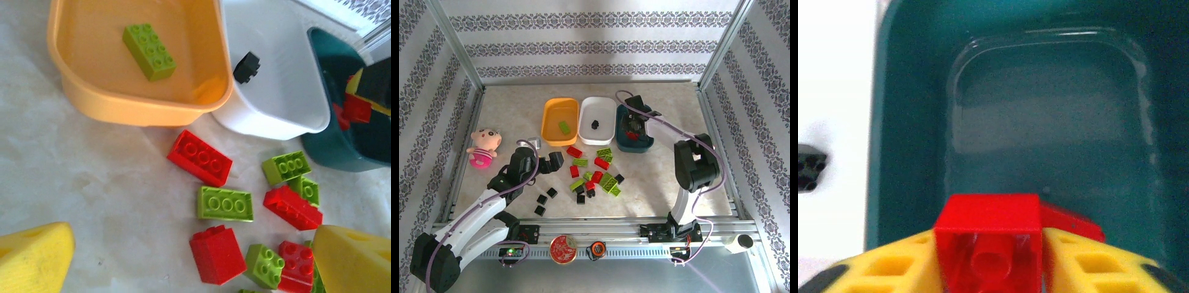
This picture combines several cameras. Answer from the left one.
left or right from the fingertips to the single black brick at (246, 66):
Right.
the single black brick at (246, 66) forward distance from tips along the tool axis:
10.7in.
